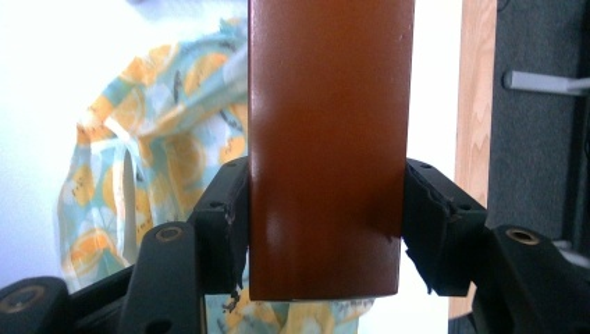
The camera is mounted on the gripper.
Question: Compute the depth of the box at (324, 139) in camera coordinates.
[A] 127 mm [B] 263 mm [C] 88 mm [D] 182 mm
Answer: C

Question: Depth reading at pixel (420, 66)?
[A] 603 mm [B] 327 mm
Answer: B

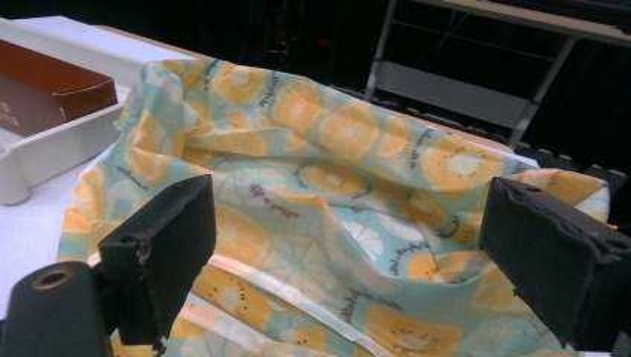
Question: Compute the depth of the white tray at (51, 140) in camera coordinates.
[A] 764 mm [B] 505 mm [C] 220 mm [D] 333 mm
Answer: C

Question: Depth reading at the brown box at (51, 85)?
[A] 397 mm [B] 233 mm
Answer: B

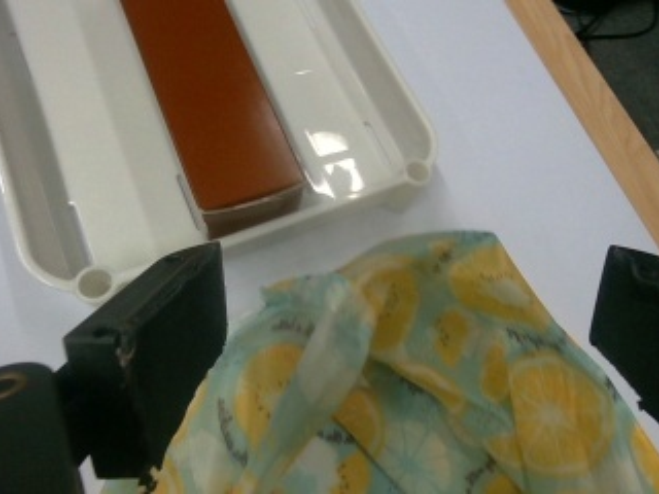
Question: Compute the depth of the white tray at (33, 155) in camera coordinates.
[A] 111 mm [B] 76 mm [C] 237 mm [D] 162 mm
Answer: C

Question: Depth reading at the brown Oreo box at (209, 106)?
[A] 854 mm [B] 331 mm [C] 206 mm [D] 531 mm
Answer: C

